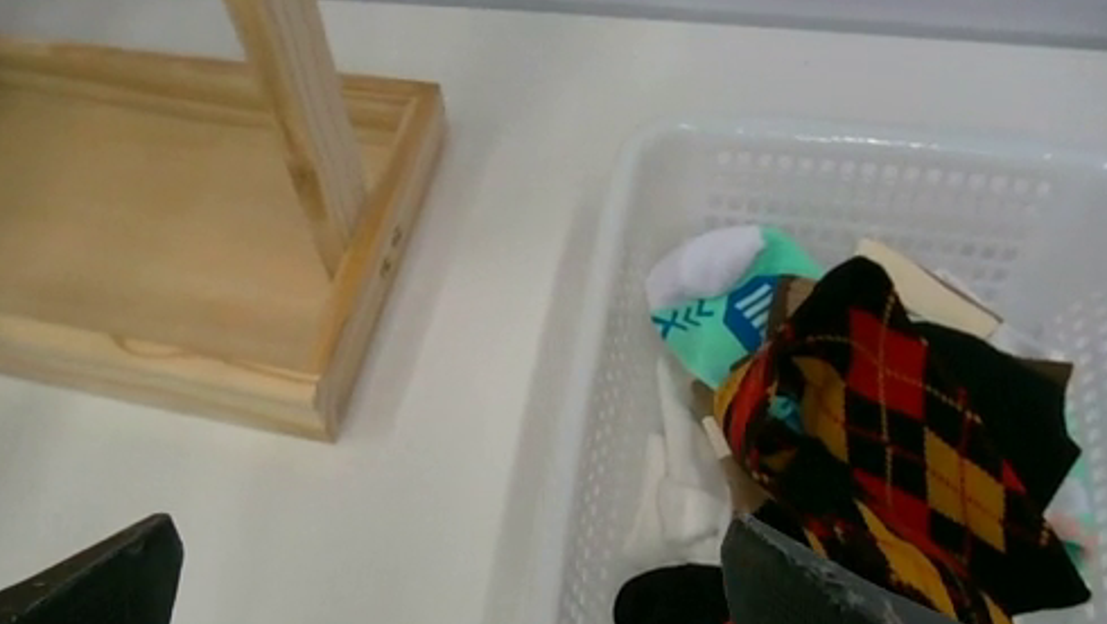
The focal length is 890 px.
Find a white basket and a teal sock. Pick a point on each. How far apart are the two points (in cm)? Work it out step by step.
White basket: at (1074, 245), depth ≈ 44.0 cm
Teal sock: at (712, 331), depth ≈ 47.0 cm
Difference in the image plane ≈ 17.9 cm
Depth difference = 47.0 − 44.0 = 3.0 cm
Straight-line distance = √(difference in the image plane² + depth difference²) = √(17.9² + 3.0²) = 18.1 cm
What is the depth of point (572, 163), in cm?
58.7
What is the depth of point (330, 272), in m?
0.522
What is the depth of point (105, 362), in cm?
49.4
